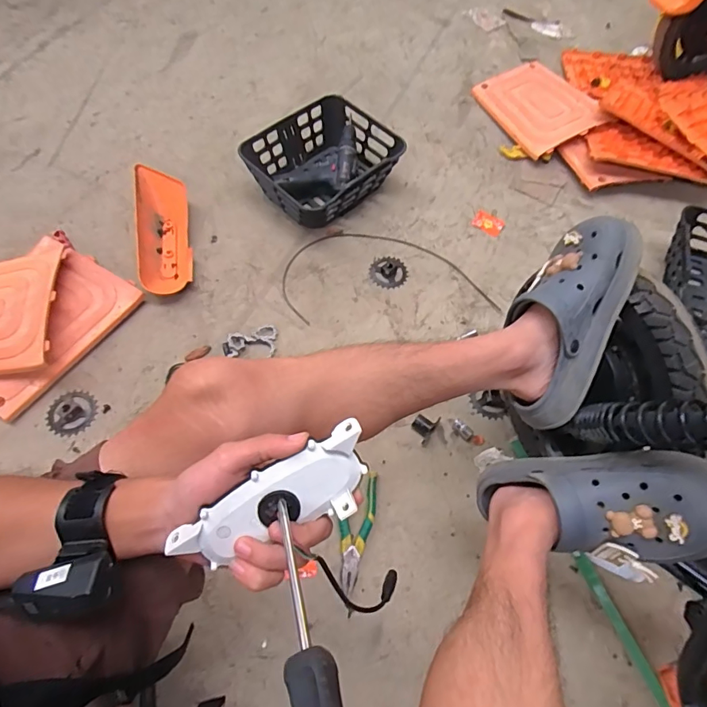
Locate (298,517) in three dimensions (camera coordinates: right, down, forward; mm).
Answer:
(-39, 117, 321)

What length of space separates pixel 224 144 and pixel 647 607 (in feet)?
4.334

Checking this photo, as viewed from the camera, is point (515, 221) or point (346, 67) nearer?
point (515, 221)

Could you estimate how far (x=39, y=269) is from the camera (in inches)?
36.00

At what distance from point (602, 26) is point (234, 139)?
53.87 inches

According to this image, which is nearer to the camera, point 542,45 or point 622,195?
point 622,195

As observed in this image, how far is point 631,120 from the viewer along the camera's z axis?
1.183m

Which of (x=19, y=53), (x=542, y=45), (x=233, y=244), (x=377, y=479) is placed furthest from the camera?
(x=542, y=45)

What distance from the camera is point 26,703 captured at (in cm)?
34.3

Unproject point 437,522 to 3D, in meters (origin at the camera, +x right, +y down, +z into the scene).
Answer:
(0.144, 0.290, 0.777)

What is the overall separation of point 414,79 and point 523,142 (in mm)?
385

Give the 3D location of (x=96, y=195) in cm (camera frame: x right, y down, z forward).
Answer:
(-62.0, -38.2, 109.0)

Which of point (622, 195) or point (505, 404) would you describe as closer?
point (505, 404)

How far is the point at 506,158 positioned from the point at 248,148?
2.219 ft

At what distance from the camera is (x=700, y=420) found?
1.335 feet

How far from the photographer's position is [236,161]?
45.15 inches

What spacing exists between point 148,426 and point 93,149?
108.0 cm

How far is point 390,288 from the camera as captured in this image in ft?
3.295

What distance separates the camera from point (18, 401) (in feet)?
2.702

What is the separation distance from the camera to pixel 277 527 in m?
0.314

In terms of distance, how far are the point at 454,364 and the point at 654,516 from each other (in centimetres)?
25.2

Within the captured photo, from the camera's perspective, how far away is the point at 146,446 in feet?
1.274

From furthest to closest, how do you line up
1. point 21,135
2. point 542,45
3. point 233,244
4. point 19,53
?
point 542,45
point 19,53
point 21,135
point 233,244
